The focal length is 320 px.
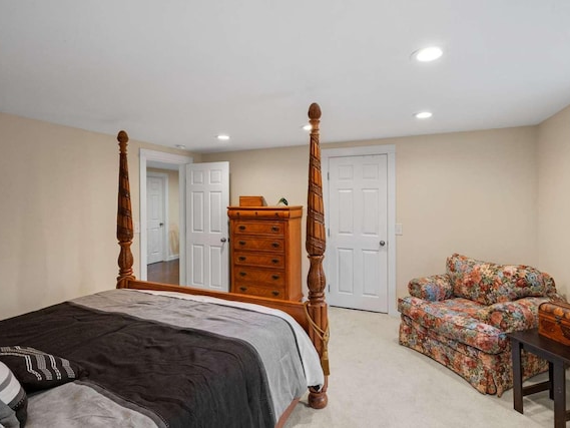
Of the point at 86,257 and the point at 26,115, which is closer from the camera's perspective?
the point at 26,115

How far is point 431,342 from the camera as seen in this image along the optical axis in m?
2.79

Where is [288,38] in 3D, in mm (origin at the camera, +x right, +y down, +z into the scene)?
(15, -848, 1541)

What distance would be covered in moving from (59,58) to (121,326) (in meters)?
1.52

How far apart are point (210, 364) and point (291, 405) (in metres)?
0.93

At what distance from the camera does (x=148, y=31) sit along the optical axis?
4.88ft

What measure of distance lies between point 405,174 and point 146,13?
3238mm

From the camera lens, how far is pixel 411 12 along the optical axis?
1320 millimetres

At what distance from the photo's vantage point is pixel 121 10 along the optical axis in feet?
4.35

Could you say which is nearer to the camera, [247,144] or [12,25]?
[12,25]

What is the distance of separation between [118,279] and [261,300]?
1429 mm

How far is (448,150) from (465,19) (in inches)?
99.0

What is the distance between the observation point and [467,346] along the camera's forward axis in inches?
95.0

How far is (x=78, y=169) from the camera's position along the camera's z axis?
3.36 meters

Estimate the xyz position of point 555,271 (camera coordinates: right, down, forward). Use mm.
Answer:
(2493, 526, 2892)

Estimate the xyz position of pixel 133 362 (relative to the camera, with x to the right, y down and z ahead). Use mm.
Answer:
(-665, 652, 1413)

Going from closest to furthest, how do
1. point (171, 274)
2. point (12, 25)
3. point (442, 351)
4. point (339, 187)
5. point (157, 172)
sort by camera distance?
point (12, 25) < point (442, 351) < point (339, 187) < point (171, 274) < point (157, 172)

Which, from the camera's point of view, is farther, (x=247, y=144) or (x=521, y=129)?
(x=247, y=144)

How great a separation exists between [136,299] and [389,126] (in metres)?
2.84

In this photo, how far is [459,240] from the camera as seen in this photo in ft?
11.8

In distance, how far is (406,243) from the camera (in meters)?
3.84

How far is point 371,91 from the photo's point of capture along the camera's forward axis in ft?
7.43

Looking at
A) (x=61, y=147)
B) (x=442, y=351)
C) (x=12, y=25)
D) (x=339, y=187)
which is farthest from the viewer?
(x=339, y=187)
